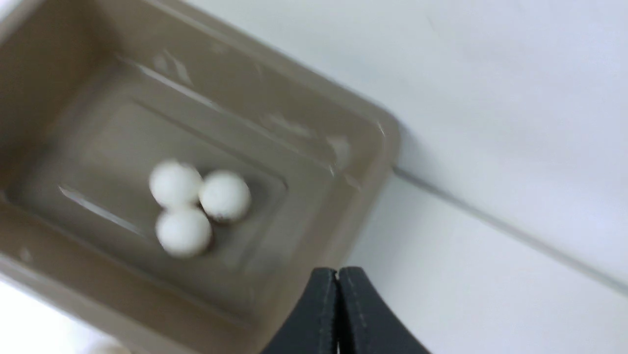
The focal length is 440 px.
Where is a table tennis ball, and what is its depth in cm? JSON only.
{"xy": [225, 193], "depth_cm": 34.5}
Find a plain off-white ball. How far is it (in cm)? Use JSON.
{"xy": [182, 227], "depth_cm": 33.3}
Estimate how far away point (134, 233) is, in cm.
36.0
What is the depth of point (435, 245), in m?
0.39
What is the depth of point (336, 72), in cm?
32.9
